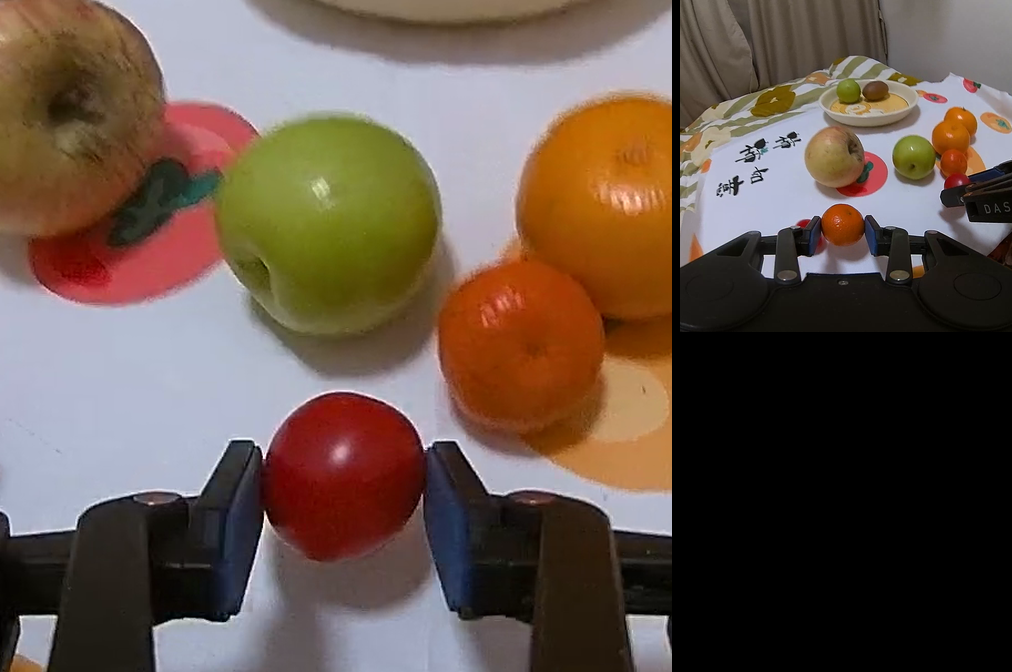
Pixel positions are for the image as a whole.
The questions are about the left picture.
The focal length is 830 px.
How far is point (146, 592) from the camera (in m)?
0.076
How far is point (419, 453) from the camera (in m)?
0.139
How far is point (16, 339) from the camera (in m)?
0.226
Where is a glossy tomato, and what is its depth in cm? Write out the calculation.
Pixel: (344, 477)
Endpoints: (275, 530), (408, 421)
Apparent span = √((408 - 275)² + (530 - 421)²) = 172 px
Physical span ≈ 3.0 cm
Depth = focal length · physical span / apparent span = 830 · 3.0 / 172 = 14.5 cm
